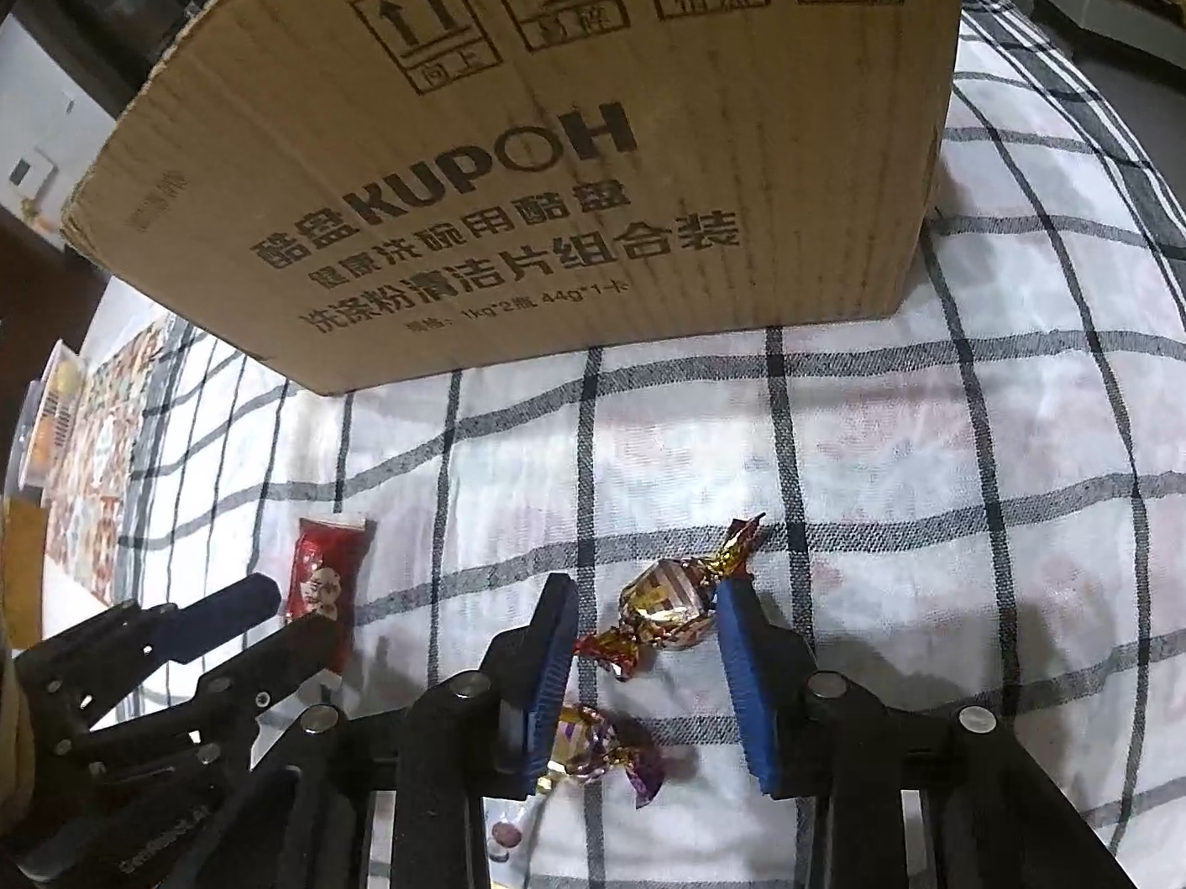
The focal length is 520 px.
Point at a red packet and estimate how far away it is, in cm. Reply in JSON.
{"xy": [328, 550], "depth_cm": 16.0}
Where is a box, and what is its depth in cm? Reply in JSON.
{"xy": [487, 114], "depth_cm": 7.5}
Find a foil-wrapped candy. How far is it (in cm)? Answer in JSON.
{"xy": [669, 603], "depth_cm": 12.6}
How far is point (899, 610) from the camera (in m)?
0.12
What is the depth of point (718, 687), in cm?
12.8
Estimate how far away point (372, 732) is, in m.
0.07
